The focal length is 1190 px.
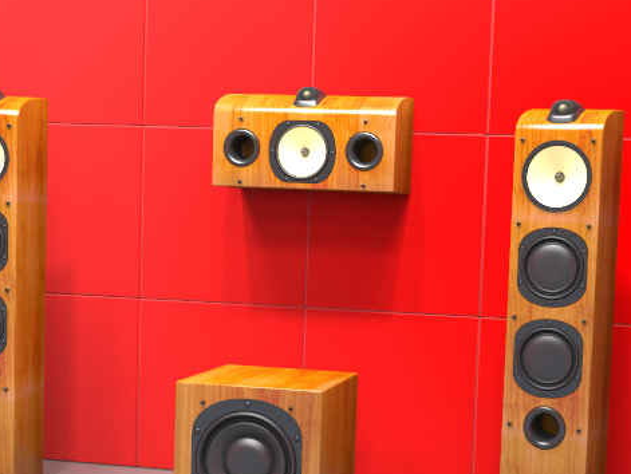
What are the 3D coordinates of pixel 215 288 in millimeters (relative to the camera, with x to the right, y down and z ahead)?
(-287, 150, 3454)

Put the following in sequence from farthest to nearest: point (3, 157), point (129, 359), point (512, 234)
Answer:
point (129, 359), point (3, 157), point (512, 234)

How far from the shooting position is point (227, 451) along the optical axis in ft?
9.21

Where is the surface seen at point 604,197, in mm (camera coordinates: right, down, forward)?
(658, -91, 2673)

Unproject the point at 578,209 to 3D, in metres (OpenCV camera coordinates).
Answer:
(0.59, -0.06, 2.65)

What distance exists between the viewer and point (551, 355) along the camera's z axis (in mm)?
2665

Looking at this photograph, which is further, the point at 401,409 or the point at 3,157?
the point at 401,409

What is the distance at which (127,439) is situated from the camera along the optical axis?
353 centimetres

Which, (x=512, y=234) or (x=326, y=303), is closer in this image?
(x=512, y=234)

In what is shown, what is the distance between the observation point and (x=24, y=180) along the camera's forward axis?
3.08 m

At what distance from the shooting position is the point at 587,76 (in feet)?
10.4

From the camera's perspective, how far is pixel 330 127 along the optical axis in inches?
123

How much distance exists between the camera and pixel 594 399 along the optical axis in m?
2.68

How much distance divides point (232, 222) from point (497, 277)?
2.55 feet

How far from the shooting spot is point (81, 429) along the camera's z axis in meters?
3.57

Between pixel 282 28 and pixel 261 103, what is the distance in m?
0.31

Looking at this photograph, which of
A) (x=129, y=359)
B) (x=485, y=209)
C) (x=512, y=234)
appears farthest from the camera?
(x=129, y=359)

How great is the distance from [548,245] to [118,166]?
141cm

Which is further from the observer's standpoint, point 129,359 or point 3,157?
point 129,359

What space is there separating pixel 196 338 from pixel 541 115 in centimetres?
128

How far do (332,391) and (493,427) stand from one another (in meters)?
0.63

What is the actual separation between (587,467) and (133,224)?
60.8 inches

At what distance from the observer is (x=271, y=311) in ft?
11.2
